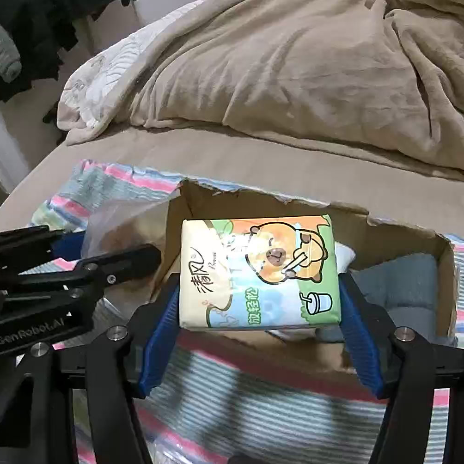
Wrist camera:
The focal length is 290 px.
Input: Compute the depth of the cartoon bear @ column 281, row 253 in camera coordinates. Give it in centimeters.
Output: 10.8 centimeters
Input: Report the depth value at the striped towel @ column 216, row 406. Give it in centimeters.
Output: 18.5 centimeters
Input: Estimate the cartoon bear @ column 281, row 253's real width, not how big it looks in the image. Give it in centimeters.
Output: 2.2 centimeters
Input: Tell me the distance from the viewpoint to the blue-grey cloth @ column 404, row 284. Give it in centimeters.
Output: 19.6 centimeters
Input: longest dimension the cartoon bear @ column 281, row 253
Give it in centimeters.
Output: 3.2 centimeters
